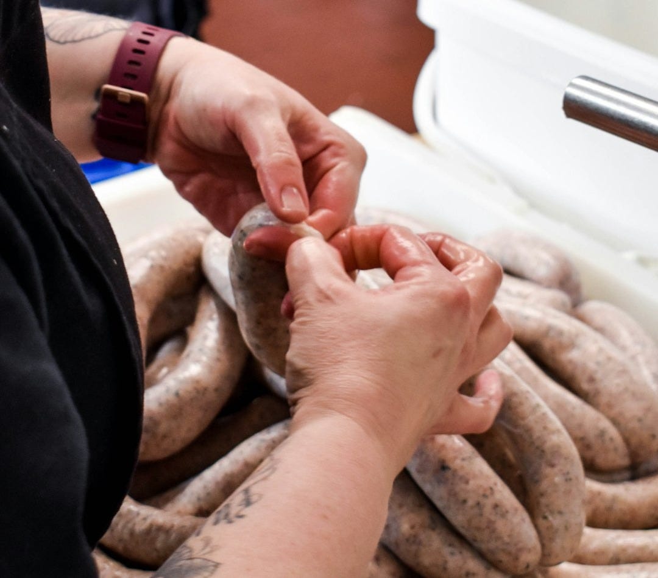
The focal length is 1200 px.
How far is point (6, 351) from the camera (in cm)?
34.0
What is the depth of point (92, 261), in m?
0.386
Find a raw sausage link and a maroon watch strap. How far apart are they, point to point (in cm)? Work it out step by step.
Raw sausage link: pixel (544, 468), depth ≈ 50.6 cm
Maroon watch strap: pixel (130, 93), depth ≈ 51.7 cm
Difference across the image ≈ 23.8 cm
Depth difference = 51.7 - 50.6 = 1.1 cm
Straight-line distance = √(difference across the image² + depth difference²) = √(23.8² + 1.1²) = 23.8 cm
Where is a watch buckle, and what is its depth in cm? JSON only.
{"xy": [125, 96], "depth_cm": 52.0}
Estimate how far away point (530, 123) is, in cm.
68.6
